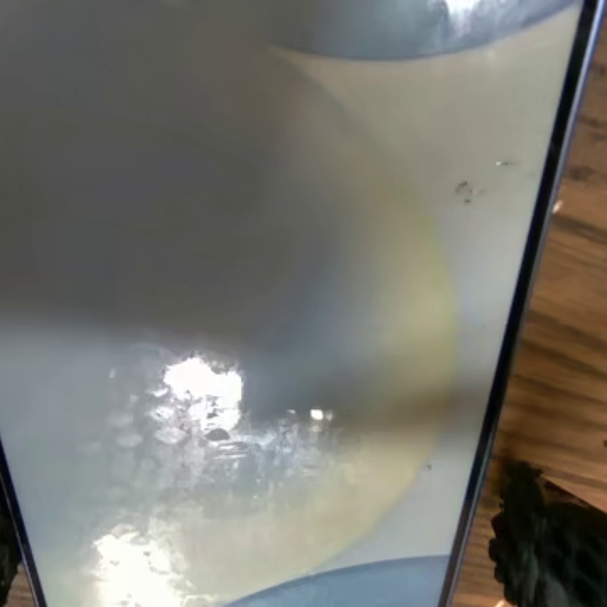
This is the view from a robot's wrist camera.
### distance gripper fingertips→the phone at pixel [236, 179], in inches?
about 2.2in

